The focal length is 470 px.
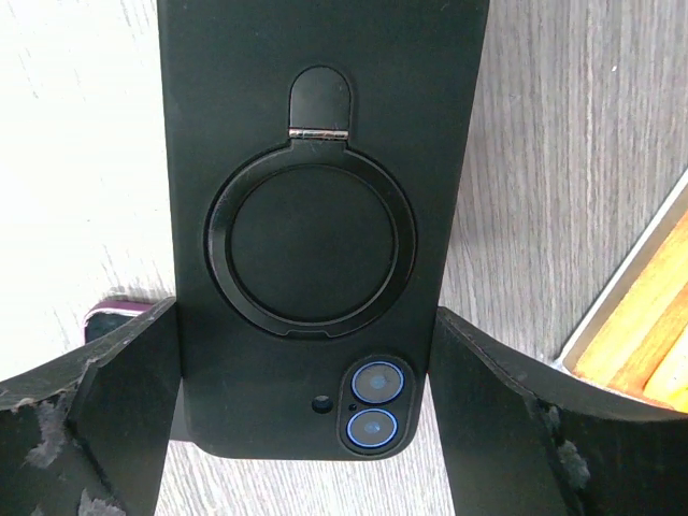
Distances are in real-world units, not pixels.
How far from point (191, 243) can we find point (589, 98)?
160mm

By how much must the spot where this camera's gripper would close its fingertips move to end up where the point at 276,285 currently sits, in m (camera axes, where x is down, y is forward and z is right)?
(-0.010, -0.021, -0.007)

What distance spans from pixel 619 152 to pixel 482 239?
63mm

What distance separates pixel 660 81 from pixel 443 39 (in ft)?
0.410

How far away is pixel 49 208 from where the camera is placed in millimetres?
187

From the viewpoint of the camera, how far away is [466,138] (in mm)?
118

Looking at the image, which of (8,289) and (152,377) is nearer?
(152,377)

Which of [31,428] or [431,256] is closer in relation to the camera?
[31,428]

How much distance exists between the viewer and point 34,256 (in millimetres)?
194

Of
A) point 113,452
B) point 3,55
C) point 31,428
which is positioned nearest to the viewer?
point 31,428

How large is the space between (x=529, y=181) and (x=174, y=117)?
0.474 ft

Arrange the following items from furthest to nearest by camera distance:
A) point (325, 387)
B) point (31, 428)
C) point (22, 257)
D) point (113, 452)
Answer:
1. point (22, 257)
2. point (325, 387)
3. point (113, 452)
4. point (31, 428)

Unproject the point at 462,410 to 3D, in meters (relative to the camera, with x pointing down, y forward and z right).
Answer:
(0.036, 0.112, 0.028)

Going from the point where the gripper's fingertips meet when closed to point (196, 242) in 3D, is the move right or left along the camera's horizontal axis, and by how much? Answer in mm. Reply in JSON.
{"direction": "left", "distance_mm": 27}

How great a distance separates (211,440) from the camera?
14.5cm

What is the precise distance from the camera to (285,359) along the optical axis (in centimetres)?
13.6

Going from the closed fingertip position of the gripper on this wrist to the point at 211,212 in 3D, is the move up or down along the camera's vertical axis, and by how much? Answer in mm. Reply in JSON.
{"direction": "up", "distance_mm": 29}

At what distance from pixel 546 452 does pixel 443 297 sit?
14.0 cm

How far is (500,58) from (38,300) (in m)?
0.219

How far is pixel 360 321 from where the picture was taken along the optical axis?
0.436ft

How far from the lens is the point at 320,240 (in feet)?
0.406

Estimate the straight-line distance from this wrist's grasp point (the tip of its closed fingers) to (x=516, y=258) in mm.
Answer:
106

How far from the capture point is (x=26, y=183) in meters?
0.182

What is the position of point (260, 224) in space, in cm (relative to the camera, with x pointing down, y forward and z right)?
(-0.9, 12.1, -2.2)

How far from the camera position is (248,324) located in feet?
0.429

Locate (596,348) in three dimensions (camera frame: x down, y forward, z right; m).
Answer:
(0.040, 0.212, 0.111)
